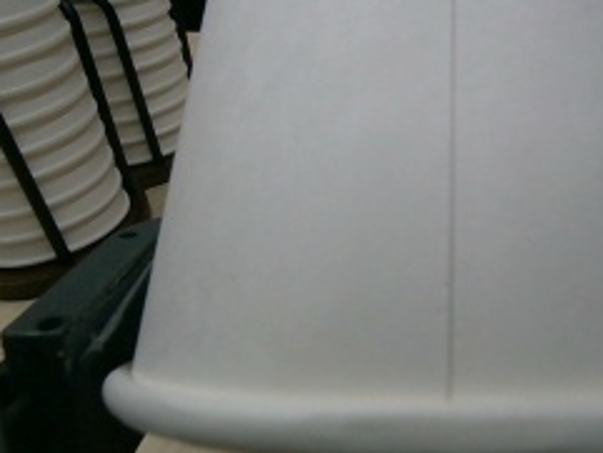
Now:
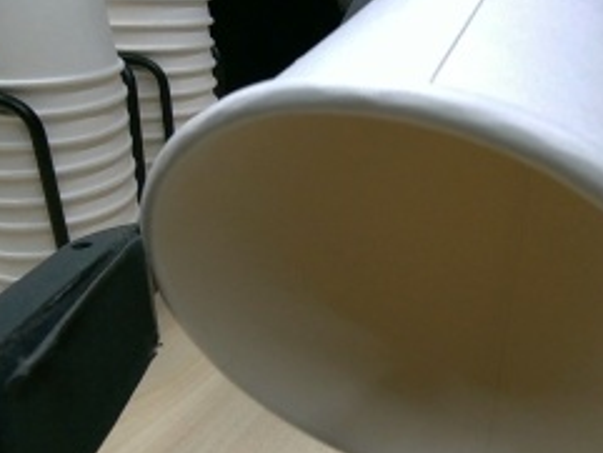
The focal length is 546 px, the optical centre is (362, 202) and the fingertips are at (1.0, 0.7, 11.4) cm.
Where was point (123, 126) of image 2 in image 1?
[74, 66]
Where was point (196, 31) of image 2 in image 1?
out of view
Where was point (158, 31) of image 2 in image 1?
out of view
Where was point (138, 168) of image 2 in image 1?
[102, 110]
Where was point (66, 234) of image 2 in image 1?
[37, 189]
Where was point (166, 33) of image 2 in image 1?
out of view
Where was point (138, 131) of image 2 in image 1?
[94, 70]
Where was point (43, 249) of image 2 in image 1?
[16, 206]
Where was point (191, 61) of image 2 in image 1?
out of view
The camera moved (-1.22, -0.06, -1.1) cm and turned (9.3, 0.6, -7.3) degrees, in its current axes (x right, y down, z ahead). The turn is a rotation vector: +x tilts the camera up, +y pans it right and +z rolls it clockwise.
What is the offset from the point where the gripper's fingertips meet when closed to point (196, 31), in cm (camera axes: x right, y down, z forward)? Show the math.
Same point in image 1: out of view, so can't triangulate
Depth by eye ≈ 32.7 cm
Right of the camera = (x - centre x) × depth / focal length = (196 - 362) × 32.7 / 546 = -9.9 cm
Down from the camera = (y - centre y) × depth / focal length = (31 - 202) × 32.7 / 546 = -10.2 cm
Offset = (right, down, depth) - fingertips = (-9.9, -10.2, 32.7) - (1.0, 0.7, 11.4) = (-10.9, -10.9, 21.3) cm
Between the fingers? no
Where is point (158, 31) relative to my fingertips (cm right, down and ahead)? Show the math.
Same point in image 1: out of view, so can't triangulate
Depth by eye ≈ 30.6 cm
Right of the camera = (x - centre x) × depth / focal length = (158 - 362) × 30.6 / 546 = -11.4 cm
Down from the camera = (y - centre y) × depth / focal length = (31 - 202) × 30.6 / 546 = -9.6 cm
Offset = (right, down, depth) - fingertips = (-11.4, -9.6, 30.6) - (1.0, 0.7, 11.4) = (-12.4, -10.3, 19.2) cm
Between the fingers? no
